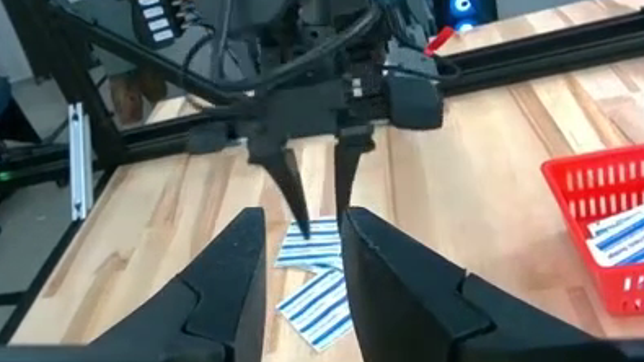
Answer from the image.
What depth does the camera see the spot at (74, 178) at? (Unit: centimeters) ~65.9 centimeters
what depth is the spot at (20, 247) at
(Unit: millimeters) ~2282 millimeters
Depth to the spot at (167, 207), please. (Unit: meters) ~0.612 meters
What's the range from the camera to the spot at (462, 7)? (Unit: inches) ~89.5 inches
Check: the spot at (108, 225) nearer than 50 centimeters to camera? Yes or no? no
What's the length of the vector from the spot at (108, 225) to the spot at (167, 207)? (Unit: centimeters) ~7.5 centimeters
